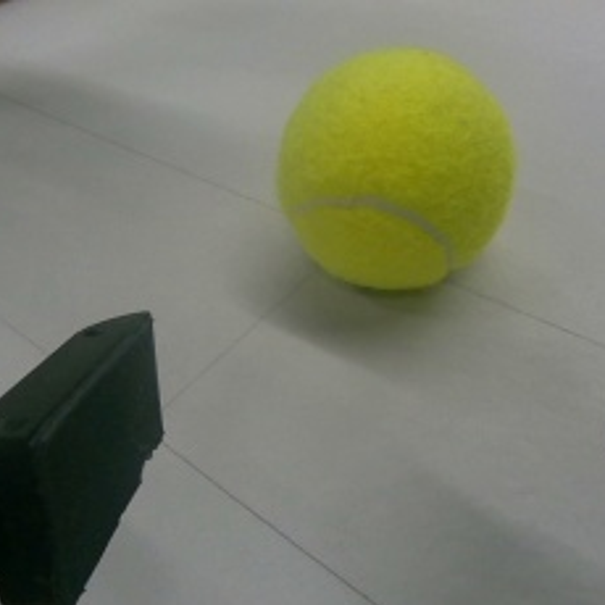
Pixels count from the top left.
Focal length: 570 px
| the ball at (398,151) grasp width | 6.2 cm |
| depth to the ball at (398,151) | 13.5 cm |
